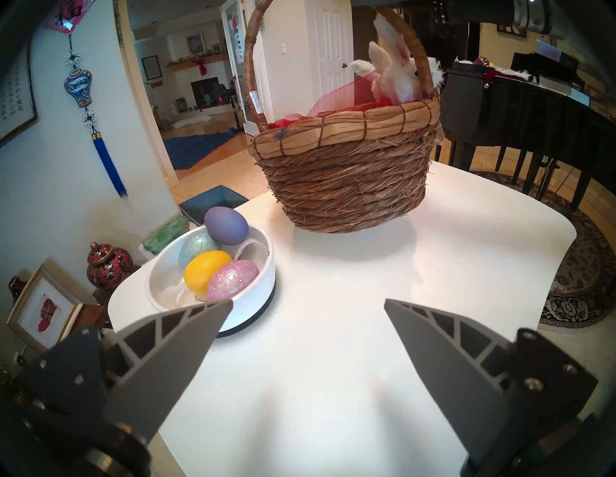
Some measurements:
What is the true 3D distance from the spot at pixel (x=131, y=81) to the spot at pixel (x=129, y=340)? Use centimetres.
279.5
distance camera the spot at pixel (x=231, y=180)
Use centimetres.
246.1
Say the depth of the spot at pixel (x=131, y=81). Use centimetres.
179.1
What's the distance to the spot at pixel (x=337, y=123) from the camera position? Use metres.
0.190
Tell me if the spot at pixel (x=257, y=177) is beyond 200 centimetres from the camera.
yes
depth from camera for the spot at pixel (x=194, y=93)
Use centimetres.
482.4
